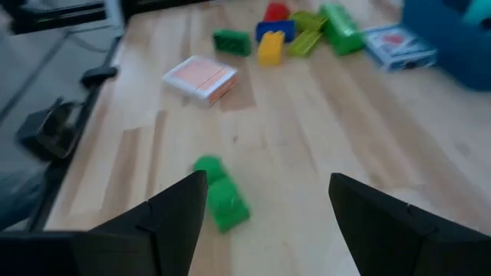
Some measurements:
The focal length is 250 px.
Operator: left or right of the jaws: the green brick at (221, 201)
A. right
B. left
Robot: B
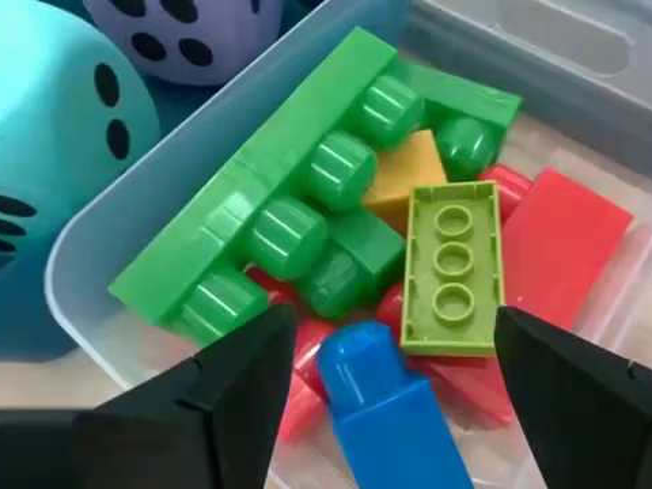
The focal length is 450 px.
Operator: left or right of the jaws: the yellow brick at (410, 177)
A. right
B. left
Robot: A
